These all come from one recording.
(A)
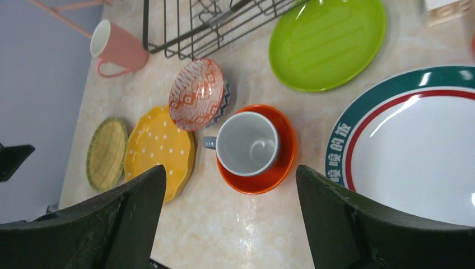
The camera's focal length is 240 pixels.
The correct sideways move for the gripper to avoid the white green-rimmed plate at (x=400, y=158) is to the left.
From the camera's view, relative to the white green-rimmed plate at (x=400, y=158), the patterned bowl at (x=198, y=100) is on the left.
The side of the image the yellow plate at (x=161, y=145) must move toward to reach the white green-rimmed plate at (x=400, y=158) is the right.
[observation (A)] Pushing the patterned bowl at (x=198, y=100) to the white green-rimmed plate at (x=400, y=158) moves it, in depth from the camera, closer
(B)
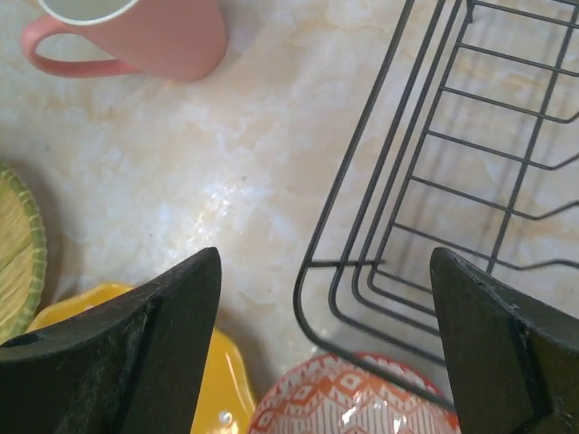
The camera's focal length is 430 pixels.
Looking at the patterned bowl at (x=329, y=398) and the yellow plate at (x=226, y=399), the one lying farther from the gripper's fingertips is the yellow plate.
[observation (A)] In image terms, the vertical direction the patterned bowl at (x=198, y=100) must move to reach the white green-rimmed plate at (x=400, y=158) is down.
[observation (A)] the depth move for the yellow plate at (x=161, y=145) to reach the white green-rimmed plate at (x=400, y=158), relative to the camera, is closer
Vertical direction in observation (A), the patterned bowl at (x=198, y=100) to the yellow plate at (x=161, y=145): down.
